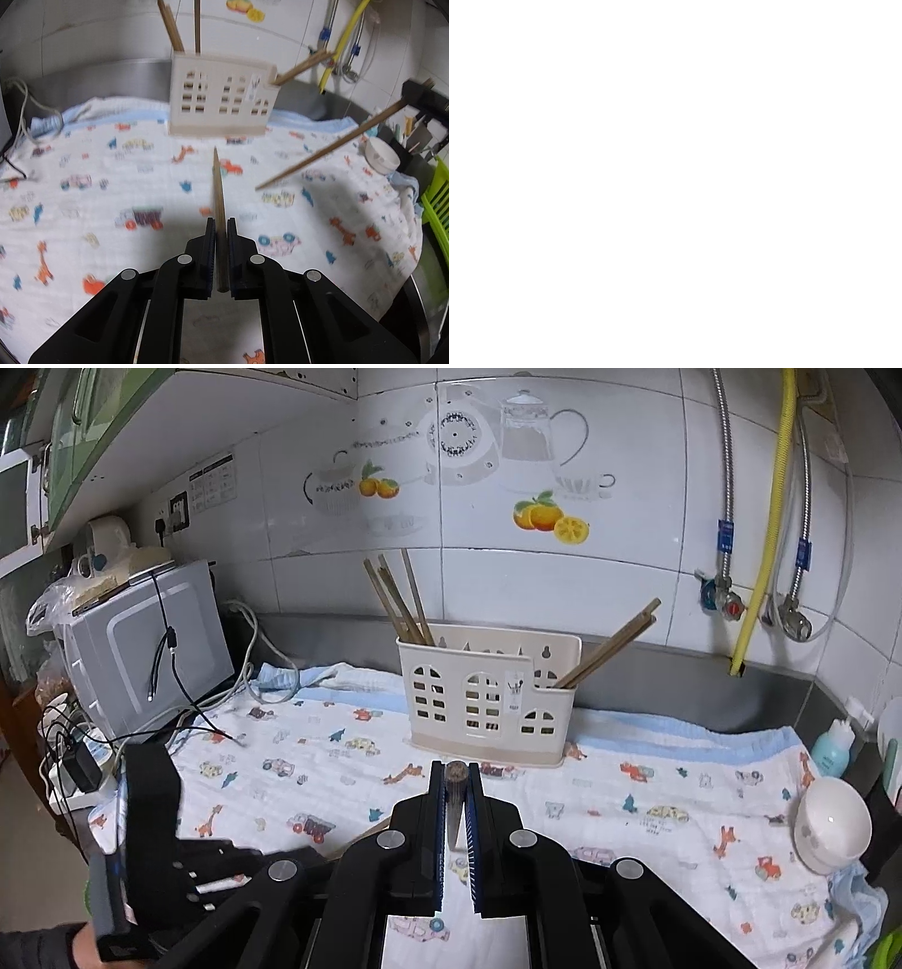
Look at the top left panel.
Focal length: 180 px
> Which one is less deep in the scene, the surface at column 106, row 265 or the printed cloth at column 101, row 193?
Going with the surface at column 106, row 265.
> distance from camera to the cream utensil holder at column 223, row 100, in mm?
Close to 273 millimeters.
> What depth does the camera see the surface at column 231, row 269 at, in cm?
It's 7.7 centimeters away.
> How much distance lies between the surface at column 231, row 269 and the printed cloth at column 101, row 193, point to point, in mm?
Around 188 millimeters.
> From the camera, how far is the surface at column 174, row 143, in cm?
Looks like 28.2 centimeters.
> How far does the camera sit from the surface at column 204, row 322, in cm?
11.9 centimeters.
